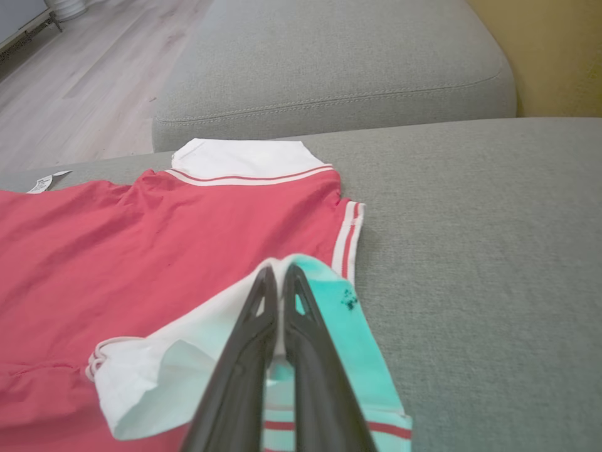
Q: Judging by depth only, is the point at (318,66) nearer to the viewer than the point at (17,39)? (yes/no)
A: yes
Q: Please determine how far apart the point at (468,250) and the point at (360,120) are.
A: 28.5 cm
Q: depth check: the point at (557,80) vs the point at (152,26), which is farther
A: the point at (152,26)
Q: I want to know how far the point at (392,120) is from the camera.
A: 44.0 cm
Q: Figure out whether the point at (360,120) or the point at (468,250) is nearer the camera.
A: the point at (468,250)
